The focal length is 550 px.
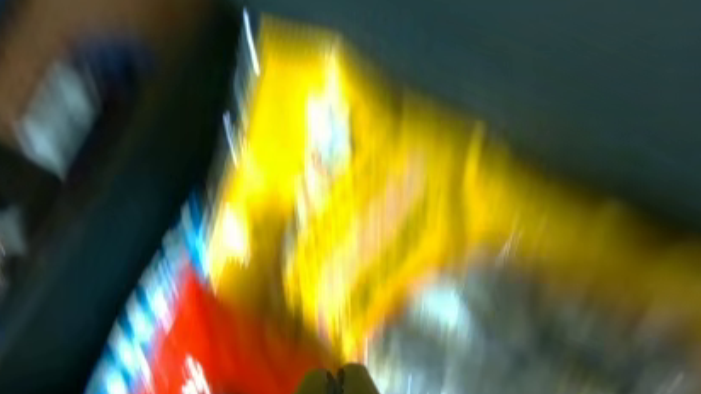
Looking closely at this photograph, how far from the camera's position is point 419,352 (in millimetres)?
144

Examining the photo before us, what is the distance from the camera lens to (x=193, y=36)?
162 mm

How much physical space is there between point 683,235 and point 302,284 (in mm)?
96

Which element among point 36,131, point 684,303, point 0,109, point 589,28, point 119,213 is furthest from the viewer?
point 0,109

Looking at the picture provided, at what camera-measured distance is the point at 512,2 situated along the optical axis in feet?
0.495

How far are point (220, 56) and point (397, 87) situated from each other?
0.062m

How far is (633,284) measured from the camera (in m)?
0.132

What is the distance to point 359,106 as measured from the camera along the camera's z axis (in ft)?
0.513

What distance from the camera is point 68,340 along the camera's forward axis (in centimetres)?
18.0

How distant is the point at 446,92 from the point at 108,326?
14.3cm

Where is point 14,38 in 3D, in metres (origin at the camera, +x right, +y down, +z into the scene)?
(-0.174, -0.082, 0.278)

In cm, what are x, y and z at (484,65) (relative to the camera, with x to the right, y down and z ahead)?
(3.3, -3.3, 13.9)

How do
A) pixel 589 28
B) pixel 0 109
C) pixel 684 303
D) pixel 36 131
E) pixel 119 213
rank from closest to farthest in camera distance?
pixel 684 303 → pixel 589 28 → pixel 119 213 → pixel 36 131 → pixel 0 109

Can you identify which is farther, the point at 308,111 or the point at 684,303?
the point at 308,111

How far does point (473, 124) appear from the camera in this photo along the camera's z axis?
0.148 meters

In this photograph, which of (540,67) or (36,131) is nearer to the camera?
(540,67)

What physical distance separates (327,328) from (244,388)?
27 mm

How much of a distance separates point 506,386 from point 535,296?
0.024 metres

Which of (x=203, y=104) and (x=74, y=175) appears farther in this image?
(x=74, y=175)

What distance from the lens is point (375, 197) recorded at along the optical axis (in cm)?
15.2

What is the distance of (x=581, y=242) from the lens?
0.139 meters

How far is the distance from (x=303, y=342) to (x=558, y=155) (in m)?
0.082

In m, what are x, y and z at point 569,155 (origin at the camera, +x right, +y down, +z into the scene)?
(0.050, -0.009, 0.128)
